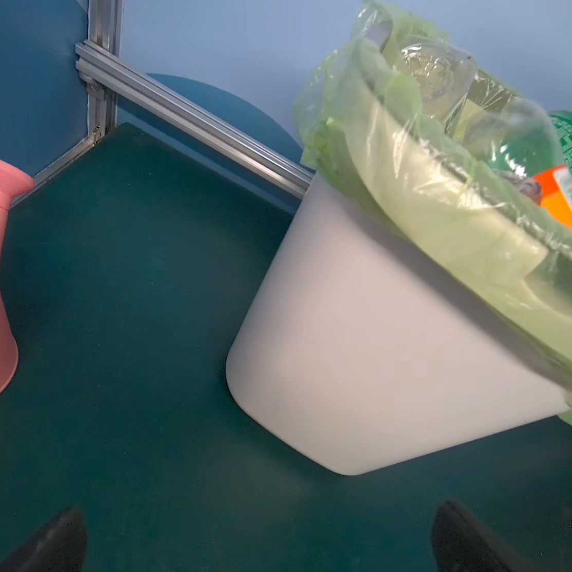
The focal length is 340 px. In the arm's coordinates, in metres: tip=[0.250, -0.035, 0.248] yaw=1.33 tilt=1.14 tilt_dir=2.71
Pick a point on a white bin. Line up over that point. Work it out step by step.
White bin: pixel (377, 366)
Where the gripper would land: (138, 569)
Gap right in the image ~ 0.113 m
Gap up in the image ~ 0.096 m
Image right, in the arm's axes = (cos(yaw), sin(yaw)) = (cos(1.33), sin(1.33)) = (0.238, 0.971)
Image up, in the arm's axes = (-sin(yaw), cos(yaw)) = (-0.971, 0.238)
Move = gap right * image right + gap up * image up = 0.113 * (0.238, 0.971) + 0.096 * (-0.971, 0.238) = (-0.066, 0.133) m
Goal = tip + move = (0.250, -0.035) + (-0.066, 0.133) = (0.184, 0.098) m
Length of the move = sqrt((-0.066)**2 + 0.133**2) = 0.148 m
Lined up before moving (within 0.02 m)? 0.148 >= 0.02, so no
